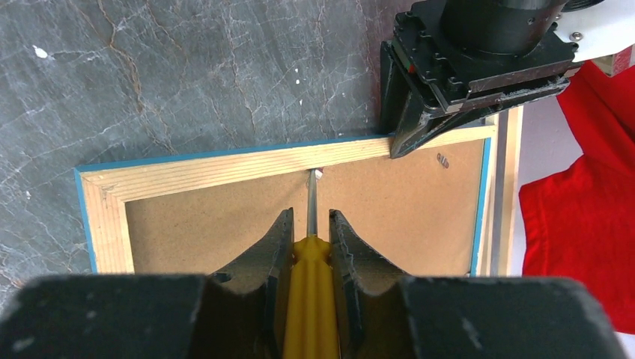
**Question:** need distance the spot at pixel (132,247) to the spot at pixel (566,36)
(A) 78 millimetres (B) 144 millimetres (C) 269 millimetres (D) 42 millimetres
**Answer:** C

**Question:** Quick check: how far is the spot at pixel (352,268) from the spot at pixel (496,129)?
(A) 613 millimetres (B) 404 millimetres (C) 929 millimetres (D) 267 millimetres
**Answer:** B

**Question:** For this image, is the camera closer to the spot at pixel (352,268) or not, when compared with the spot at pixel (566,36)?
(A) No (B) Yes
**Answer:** B

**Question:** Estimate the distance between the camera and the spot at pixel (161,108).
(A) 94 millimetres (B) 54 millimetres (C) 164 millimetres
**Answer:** C

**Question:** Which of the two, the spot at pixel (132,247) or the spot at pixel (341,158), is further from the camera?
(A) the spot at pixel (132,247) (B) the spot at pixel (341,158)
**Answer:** B

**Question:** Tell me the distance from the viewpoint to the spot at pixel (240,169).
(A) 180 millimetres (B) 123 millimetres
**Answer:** A

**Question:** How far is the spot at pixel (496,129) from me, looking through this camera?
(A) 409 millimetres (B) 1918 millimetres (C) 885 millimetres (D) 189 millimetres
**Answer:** A

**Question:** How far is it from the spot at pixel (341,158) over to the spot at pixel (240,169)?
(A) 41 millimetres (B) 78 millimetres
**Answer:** B

